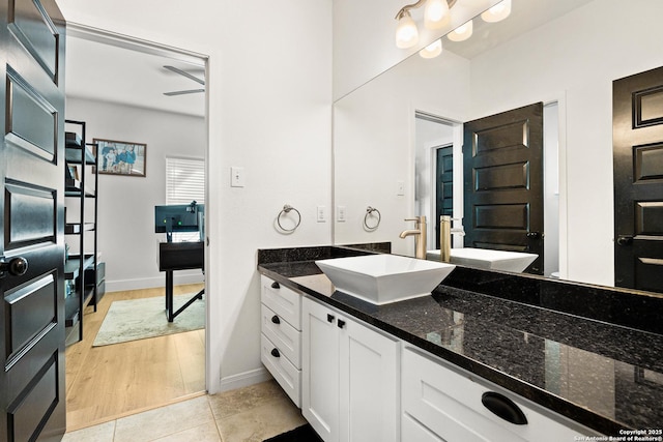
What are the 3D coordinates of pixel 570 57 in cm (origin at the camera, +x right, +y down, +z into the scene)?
(78, -54, 103)

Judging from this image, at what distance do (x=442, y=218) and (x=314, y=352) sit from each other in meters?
0.86

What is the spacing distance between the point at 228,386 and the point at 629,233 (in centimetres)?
204

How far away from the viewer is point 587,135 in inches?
38.6

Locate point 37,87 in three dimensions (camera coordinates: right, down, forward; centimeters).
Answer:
(-118, -54, 126)

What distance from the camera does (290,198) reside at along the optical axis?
2121 mm

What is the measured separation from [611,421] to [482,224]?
3.04ft

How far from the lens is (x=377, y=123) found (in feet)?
6.52

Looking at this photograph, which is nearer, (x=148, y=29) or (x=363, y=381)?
(x=363, y=381)

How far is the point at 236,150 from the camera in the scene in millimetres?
1924

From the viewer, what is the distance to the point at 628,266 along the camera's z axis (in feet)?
2.96

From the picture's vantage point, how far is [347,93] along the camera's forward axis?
214 cm

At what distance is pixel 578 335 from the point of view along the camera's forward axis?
84 cm

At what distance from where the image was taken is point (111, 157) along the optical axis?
429 centimetres

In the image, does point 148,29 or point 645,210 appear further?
point 148,29

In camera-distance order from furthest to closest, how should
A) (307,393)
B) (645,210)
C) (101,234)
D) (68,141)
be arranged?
(101,234) > (68,141) > (307,393) > (645,210)

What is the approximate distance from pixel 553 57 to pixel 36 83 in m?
1.94

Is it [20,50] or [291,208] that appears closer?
[20,50]

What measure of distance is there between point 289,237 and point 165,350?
146 centimetres

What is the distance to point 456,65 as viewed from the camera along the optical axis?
56.6 inches

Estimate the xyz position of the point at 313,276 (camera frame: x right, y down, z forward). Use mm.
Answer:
(-94, 291, 1631)

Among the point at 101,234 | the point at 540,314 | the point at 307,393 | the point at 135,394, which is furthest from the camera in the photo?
the point at 101,234

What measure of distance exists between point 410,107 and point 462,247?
830mm
